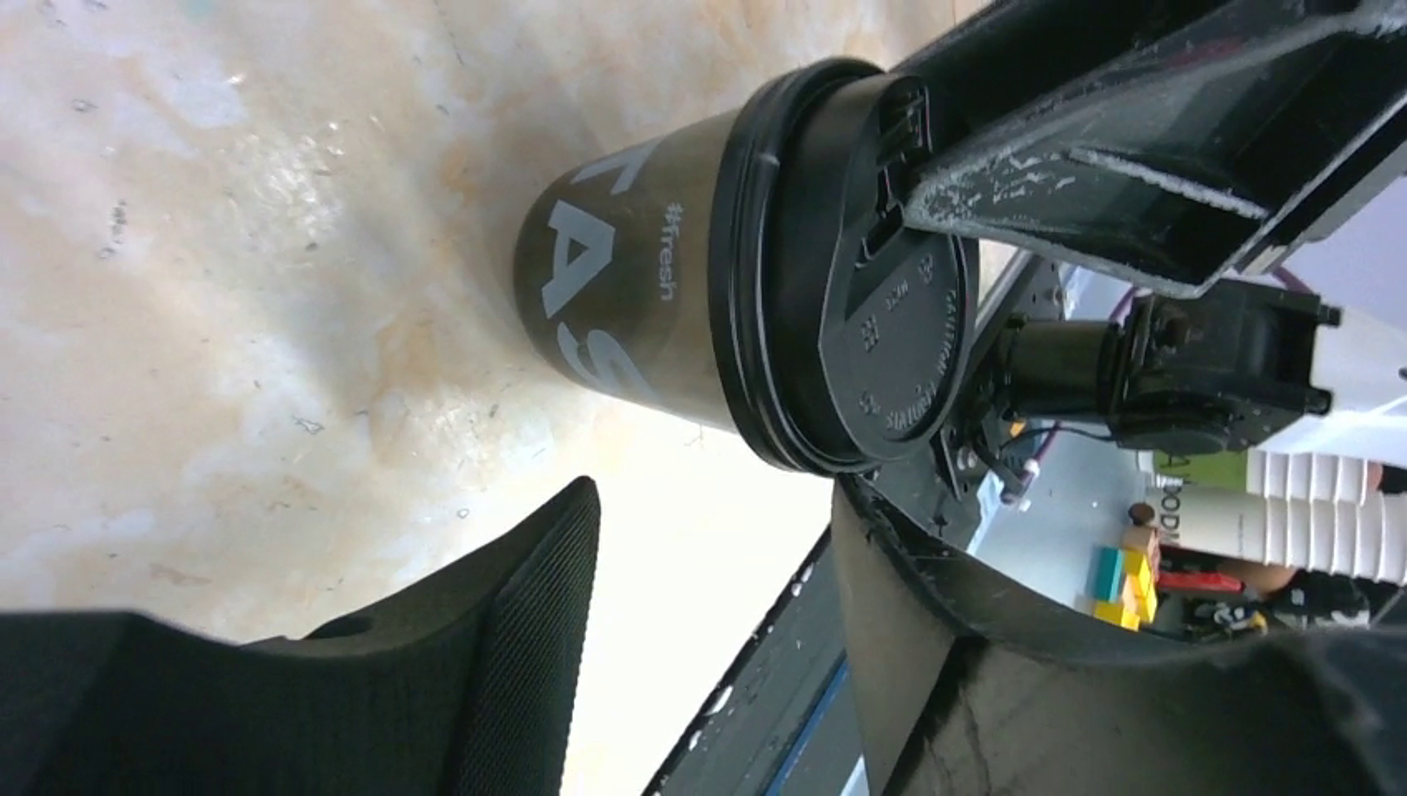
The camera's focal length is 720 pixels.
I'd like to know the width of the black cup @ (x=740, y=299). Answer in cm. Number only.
10.2
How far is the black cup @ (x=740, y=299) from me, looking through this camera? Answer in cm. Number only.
12.3
